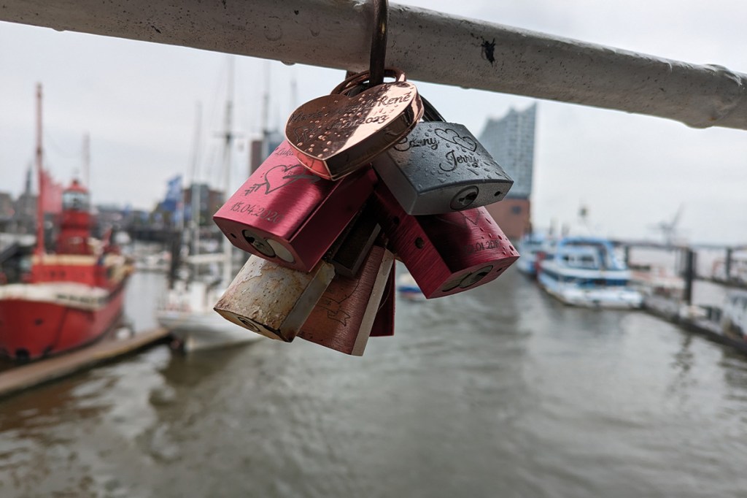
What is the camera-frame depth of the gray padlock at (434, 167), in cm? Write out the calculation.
Opposite edges: (421, 121), (489, 205)
Real size across the line of sight ~ 9.5 cm
Size in pixels = sqrt((489 - 421)**2 + (205 - 121)**2) = 108 px
Focal length ~ 430 px
Distance from the camera = focal length * real size / size in pixels = 430 * 9.5 / 108 = 37.8 cm
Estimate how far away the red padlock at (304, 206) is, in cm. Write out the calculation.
Opposite edges: (367, 169), (288, 268)
Real size across the line of sight ~ 11.1 cm
Size in pixels = sqrt((367 - 288)**2 + (268 - 169)**2) = 127 px
Distance from the camera = focal length * real size / size in pixels = 430 * 11.1 / 127 = 37.6 cm
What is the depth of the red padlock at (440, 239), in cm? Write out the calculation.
Opposite edges: (378, 183), (458, 293)
Real size across the line of sight ~ 13.2 cm
Size in pixels = sqrt((458 - 378)**2 + (293 - 183)**2) = 136 px
Distance from the camera = focal length * real size / size in pixels = 430 * 13.2 / 136 = 41.7 cm
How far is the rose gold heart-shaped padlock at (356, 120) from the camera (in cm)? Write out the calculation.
Opposite edges: (296, 157), (416, 88)
Real size across the line of sight ~ 11.5 cm
Size in pixels = sqrt((416 - 296)**2 + (157 - 88)**2) = 138 px
Distance from the camera = focal length * real size / size in pixels = 430 * 11.5 / 138 = 35.8 cm
